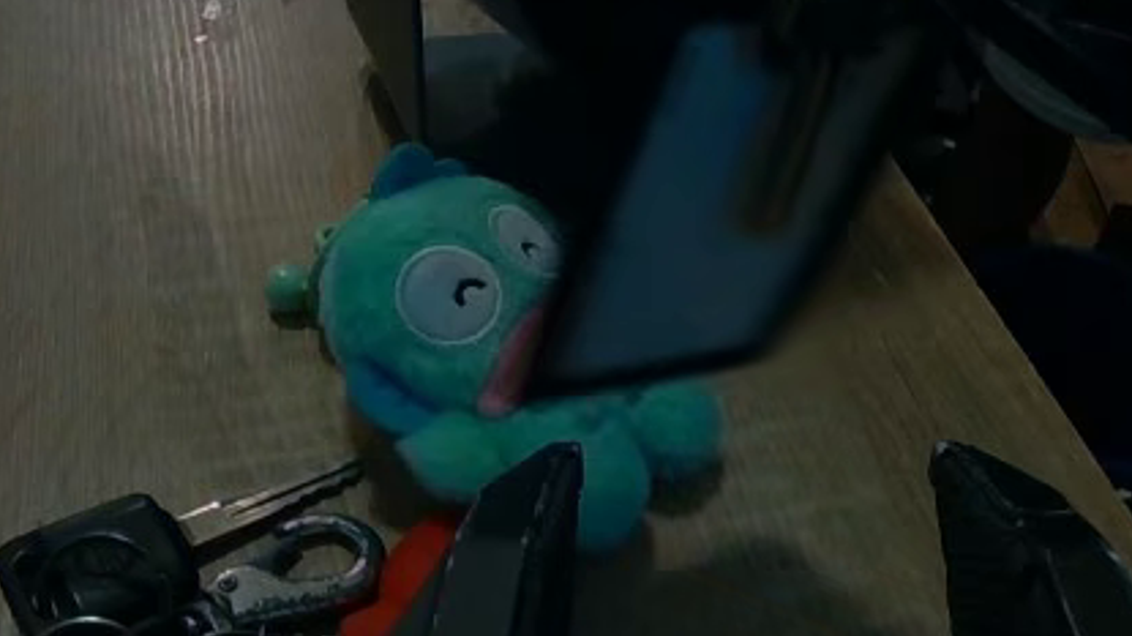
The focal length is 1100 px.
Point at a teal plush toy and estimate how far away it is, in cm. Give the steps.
Location: (429, 285)
Opposite edges: (358, 209), (637, 519)
Span in pixels = sqrt((637 - 358)^2 + (519 - 209)^2) = 417 px
Physical span: about 9.8 cm
Distance from the camera = focal length * physical span / span in pixels = 1100 * 9.8 / 417 = 25.9 cm
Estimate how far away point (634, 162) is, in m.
0.17
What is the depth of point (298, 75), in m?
0.36
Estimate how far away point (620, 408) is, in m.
0.26
